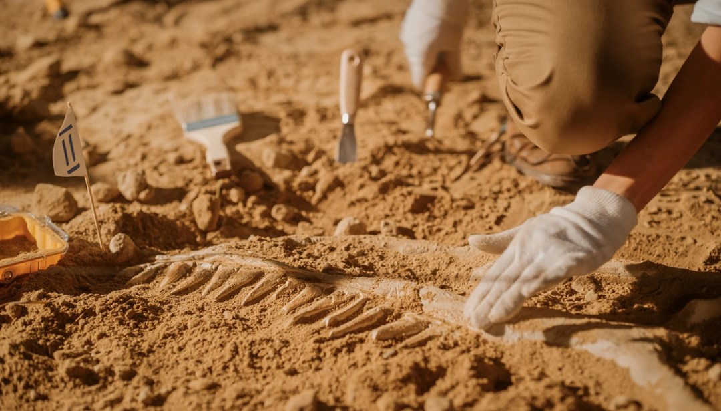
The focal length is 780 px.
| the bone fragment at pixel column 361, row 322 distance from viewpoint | 0.815 metres |
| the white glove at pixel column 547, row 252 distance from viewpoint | 0.767 metres |
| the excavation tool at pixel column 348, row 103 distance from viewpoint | 1.208 metres |
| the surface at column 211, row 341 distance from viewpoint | 0.802 metres |
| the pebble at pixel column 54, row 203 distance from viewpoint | 1.045 metres |
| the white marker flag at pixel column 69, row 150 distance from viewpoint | 0.887 metres |
